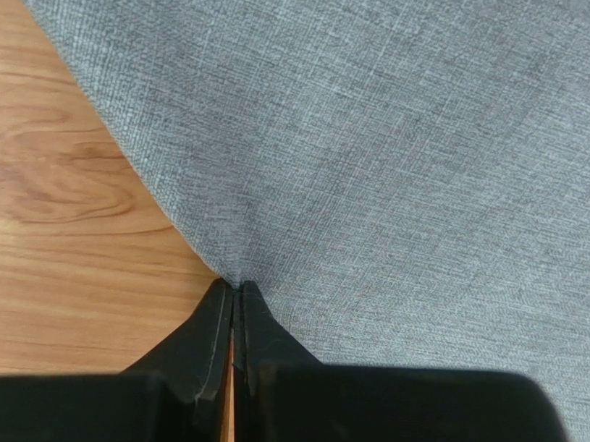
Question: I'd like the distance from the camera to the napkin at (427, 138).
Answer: 5.7 in.

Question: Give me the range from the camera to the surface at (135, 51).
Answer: 4.4 in.

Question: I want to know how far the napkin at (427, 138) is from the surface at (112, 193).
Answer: 3.7 in.

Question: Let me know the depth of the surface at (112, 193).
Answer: 5.0 in.

